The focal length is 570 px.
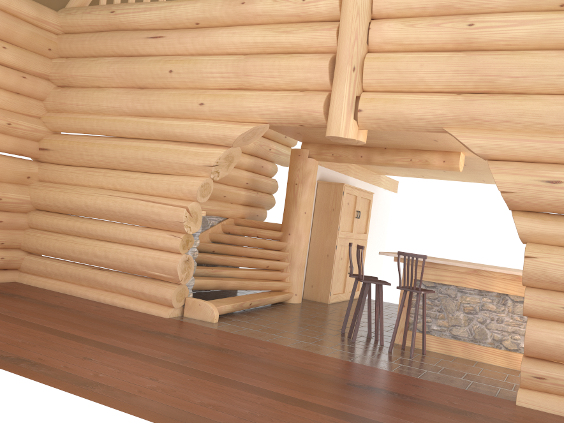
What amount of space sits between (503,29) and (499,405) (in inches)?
154

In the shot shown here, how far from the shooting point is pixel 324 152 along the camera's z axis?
10.5 meters

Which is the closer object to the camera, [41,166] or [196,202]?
[196,202]

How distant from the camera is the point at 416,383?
593 centimetres

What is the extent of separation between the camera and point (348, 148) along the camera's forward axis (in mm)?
10319

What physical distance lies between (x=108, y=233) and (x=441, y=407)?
5.34m

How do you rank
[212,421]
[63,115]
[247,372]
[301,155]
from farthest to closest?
[301,155]
[63,115]
[247,372]
[212,421]

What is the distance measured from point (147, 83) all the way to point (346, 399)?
5.48 meters

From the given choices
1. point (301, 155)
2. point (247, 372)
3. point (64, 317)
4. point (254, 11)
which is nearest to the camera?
point (247, 372)

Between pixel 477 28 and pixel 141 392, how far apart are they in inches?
198

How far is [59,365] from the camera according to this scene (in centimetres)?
503

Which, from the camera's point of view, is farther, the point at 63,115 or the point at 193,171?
the point at 63,115

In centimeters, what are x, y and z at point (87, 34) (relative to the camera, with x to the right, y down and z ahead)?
(-307, -279, 903)

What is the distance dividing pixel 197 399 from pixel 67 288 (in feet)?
15.6

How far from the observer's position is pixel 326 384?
5.47m

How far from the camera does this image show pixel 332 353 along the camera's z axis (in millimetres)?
6821

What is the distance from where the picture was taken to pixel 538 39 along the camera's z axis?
19.4 feet

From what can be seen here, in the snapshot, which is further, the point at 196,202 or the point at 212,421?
the point at 196,202

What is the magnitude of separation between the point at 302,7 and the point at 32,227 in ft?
18.1

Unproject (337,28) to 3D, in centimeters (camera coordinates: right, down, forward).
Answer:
(68, -225, 696)

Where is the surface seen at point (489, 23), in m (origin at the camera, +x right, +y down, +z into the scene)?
(2.26, -2.05, 6.13)

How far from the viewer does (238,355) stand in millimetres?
6200

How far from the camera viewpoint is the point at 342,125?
6.69 meters
